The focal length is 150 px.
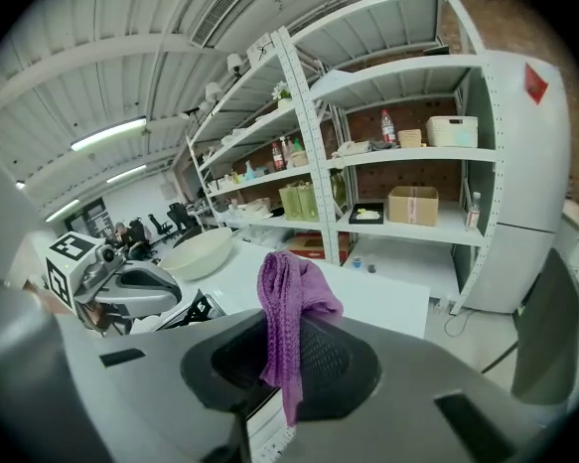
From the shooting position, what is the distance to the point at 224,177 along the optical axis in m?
1.810

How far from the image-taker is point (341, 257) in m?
1.298

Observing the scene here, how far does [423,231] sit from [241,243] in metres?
0.963

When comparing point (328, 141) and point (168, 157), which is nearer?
point (328, 141)

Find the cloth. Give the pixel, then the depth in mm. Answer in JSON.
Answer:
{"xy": [287, 300], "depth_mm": 91}

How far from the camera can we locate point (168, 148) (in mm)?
3660

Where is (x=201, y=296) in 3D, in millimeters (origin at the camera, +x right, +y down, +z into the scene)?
(-154, 113, 226)

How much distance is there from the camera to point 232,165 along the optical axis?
242.4cm

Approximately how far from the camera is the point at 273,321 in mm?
86

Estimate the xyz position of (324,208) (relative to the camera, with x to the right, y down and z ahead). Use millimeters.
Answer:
(241, -162, 1030)

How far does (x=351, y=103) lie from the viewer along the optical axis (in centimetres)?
93.2

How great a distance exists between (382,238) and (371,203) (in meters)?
0.521

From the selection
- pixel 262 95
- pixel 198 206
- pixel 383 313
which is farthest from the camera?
pixel 198 206

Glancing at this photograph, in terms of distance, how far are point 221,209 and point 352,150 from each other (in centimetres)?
184.9

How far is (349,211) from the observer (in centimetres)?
117.5

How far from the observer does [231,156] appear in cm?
192.9

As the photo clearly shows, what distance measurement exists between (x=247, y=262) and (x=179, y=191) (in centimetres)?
633.7

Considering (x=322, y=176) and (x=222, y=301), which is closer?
(x=222, y=301)
